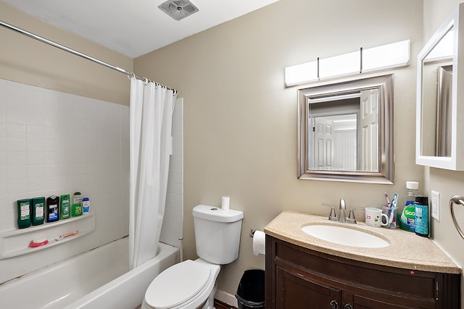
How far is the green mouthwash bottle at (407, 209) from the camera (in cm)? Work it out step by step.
Edges: (411, 181), (406, 231)
Actual span across the view ≈ 27.6 cm
Span in the image = √((411 − 406)² + (231 − 181)²) = 50 px
Focal length ≈ 200 px
Depth = focal length × actual span ÷ span in the image = 200 × 27.6 ÷ 50 = 110.4 cm
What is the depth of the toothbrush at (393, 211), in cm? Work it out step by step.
Edges: (394, 193), (392, 223)
Actual span across the view ≈ 16.8 cm
Span in the image = √((394 − 392)² + (223 − 193)²) = 30 px
Depth = focal length × actual span ÷ span in the image = 200 × 16.8 ÷ 30 = 112.0 cm
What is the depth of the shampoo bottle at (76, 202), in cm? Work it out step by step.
Edges: (77, 191), (76, 216)
Actual span across the view ≈ 22.7 cm
Span in the image = √((77 − 76)² + (216 − 191)²) = 25 px
Depth = focal length × actual span ÷ span in the image = 200 × 22.7 ÷ 25 = 181.6 cm
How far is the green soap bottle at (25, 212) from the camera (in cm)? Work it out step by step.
Edges: (23, 199), (24, 228)
Actual span across the view ≈ 22.3 cm
Span in the image = √((24 − 23)² + (228 − 199)²) = 29 px
Depth = focal length × actual span ÷ span in the image = 200 × 22.3 ÷ 29 = 153.8 cm
